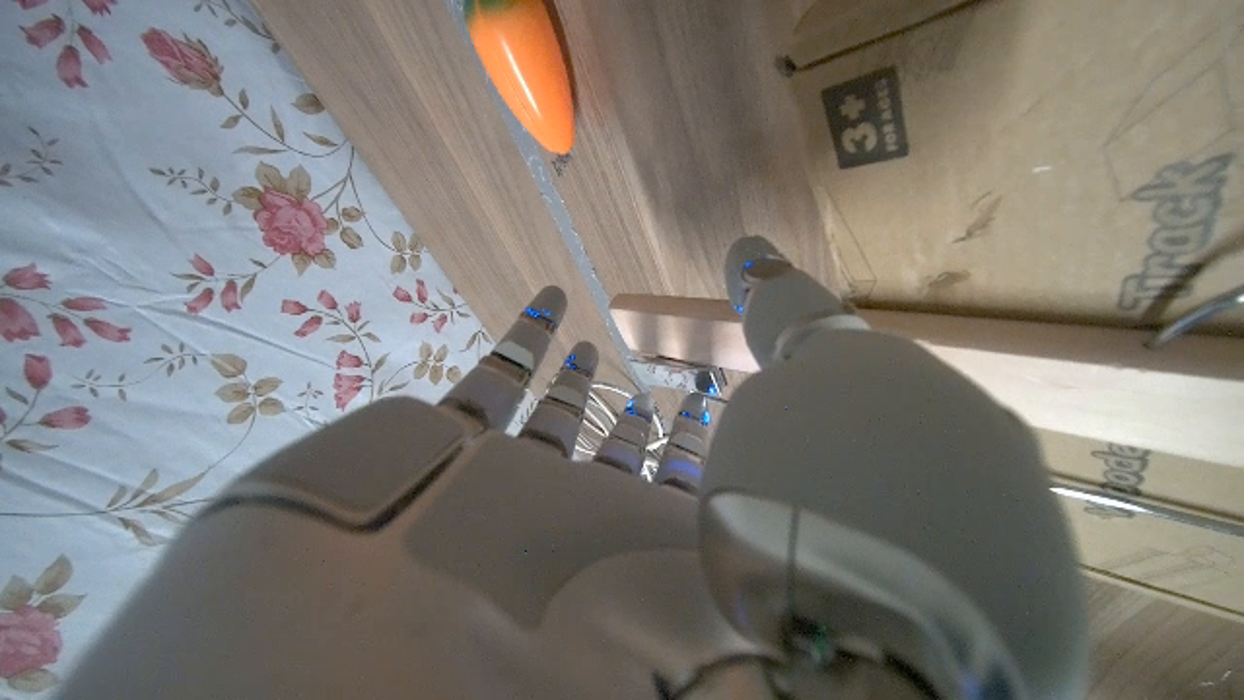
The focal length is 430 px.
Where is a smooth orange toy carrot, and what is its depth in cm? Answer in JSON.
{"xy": [508, 28], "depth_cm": 19.0}
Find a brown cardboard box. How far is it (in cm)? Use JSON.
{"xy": [1025, 139], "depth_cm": 9.3}
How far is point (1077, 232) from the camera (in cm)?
9.9
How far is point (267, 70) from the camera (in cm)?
38.2
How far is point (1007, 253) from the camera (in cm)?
11.1
